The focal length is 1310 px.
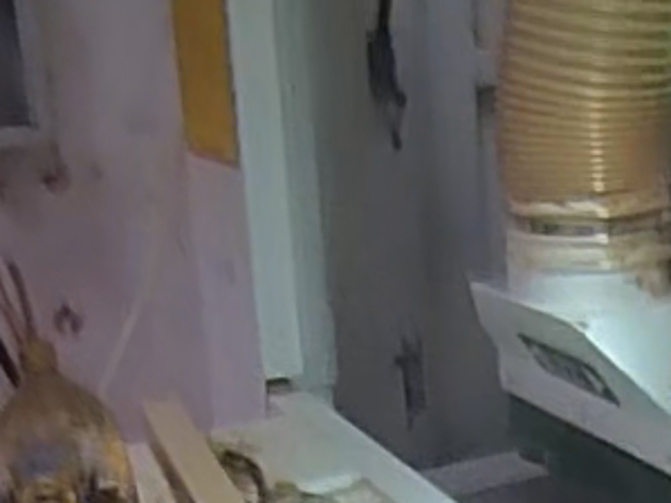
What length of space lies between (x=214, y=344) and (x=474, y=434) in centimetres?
46.7

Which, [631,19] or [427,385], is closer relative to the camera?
[631,19]

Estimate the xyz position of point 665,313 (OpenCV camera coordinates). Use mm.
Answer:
(295, 55, 1160)

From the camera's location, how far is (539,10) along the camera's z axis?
1.150m

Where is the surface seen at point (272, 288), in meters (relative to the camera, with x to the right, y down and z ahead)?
(-0.074, 0.045, 1.559)

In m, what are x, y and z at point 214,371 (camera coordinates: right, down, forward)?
(-0.157, 0.156, 1.698)

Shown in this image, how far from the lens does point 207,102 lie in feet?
5.276

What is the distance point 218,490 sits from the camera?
1.238m

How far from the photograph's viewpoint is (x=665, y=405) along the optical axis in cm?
109.3

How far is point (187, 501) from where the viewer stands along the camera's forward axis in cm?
124.3

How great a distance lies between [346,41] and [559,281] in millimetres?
660

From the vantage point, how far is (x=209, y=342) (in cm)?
172.0

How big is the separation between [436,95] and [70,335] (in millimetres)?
1328

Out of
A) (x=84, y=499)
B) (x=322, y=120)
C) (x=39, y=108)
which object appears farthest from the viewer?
(x=39, y=108)

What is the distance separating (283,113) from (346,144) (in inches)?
11.93

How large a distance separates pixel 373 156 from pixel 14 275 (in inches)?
44.58

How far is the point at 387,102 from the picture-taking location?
1.781 metres

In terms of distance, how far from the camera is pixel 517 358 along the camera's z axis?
4.423 ft

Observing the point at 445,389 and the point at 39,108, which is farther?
the point at 39,108

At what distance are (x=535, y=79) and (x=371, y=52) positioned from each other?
24.48 inches

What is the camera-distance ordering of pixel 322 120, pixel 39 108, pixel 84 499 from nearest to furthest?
pixel 84 499 → pixel 322 120 → pixel 39 108

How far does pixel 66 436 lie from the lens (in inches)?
43.62
